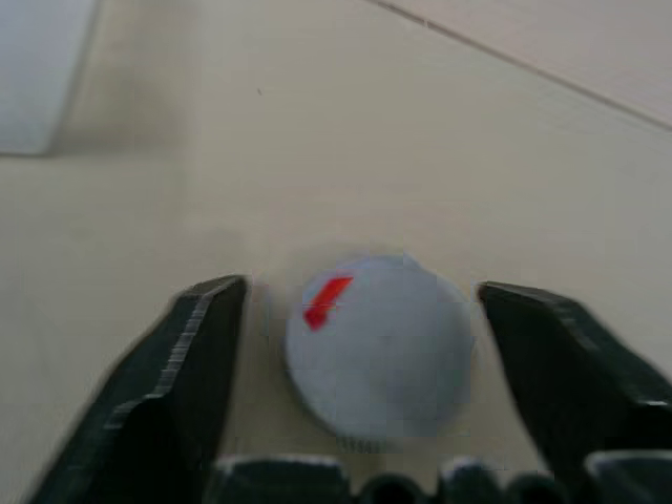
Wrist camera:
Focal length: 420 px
The width across the grey lid works out to 0.04 m.
In camera coordinates, the grey lid has a depth of 0.09 m.
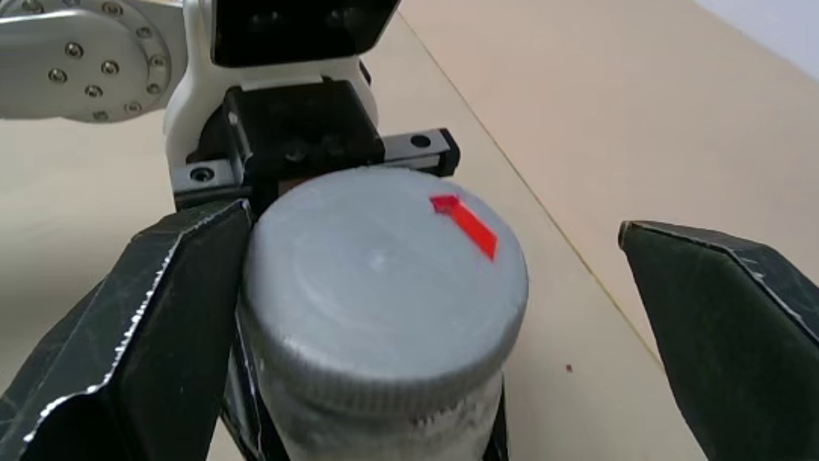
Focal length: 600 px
The width across the lid works out to 0.04 m.
In camera coordinates, the lid has a depth of 0.10 m.
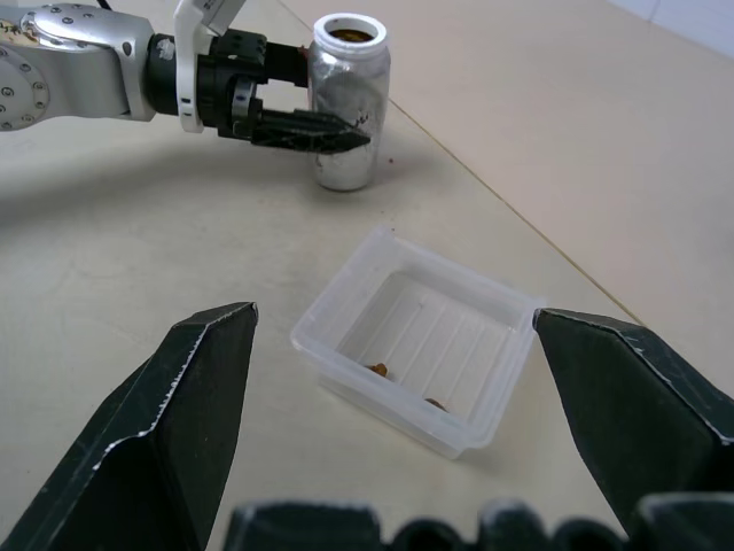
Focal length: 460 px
The width across the box works out to 0.12 m.
In camera coordinates, the box has a depth of 0.25 m.
